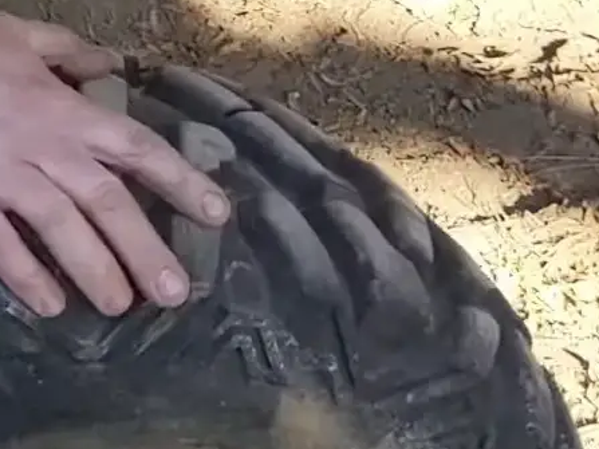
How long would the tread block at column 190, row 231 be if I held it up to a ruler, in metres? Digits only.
0.08

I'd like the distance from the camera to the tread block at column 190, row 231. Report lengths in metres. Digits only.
1.30

